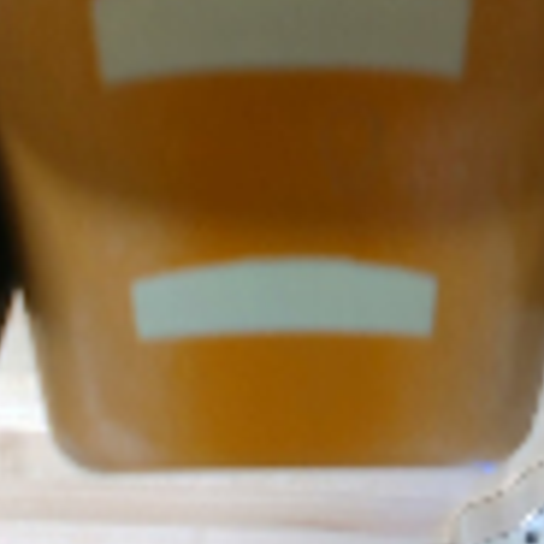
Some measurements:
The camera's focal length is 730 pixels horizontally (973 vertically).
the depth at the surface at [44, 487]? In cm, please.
44.4
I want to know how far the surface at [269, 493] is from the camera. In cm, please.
46.1
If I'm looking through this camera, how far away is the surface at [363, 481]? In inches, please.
18.1
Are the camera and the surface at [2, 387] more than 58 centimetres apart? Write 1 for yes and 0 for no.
0
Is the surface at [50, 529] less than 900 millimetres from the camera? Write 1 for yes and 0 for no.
1
